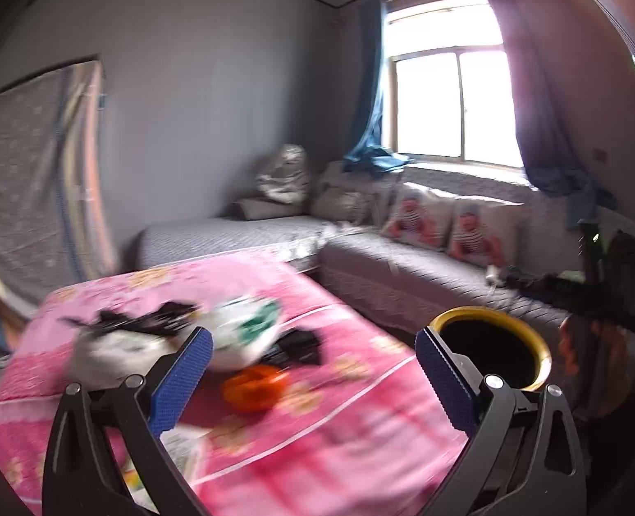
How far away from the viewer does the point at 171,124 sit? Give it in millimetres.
~1476 mm
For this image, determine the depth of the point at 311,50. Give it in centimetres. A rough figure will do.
~194 cm
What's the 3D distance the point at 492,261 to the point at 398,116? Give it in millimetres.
~1691 mm
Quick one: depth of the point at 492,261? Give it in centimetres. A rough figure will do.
~103 cm
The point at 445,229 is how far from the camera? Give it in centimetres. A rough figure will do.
~128 cm
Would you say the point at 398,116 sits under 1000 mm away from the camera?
nope
